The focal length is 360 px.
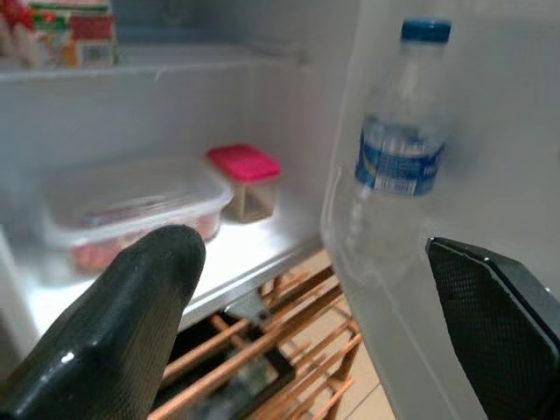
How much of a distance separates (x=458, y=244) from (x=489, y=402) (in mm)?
36

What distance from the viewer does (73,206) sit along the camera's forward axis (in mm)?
350

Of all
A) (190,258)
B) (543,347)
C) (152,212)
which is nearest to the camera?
(543,347)

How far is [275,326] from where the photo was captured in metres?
0.382

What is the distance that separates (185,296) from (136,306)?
26 mm

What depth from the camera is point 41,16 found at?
0.253 meters

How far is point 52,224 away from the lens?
0.324m

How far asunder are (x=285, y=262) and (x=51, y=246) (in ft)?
0.784

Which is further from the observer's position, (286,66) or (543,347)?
(286,66)

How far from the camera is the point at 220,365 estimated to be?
35.2 cm

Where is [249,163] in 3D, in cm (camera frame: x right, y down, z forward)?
(-4.2, -5.9, 44.9)

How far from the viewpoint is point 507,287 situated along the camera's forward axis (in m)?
0.070

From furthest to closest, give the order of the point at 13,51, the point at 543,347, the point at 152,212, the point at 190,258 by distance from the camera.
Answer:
the point at 152,212 → the point at 13,51 → the point at 190,258 → the point at 543,347

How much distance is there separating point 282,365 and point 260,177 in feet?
0.902

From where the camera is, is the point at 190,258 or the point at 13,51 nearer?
the point at 190,258

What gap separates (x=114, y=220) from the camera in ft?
1.128

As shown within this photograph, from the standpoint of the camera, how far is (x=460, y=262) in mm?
85

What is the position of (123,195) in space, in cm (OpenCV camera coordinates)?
(-17.1, -1.6, 38.3)

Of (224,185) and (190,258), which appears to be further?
(224,185)

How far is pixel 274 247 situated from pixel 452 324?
1.134ft

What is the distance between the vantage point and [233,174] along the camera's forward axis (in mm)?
428

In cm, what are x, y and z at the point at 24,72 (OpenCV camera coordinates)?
(-18.6, -9.9, 25.5)
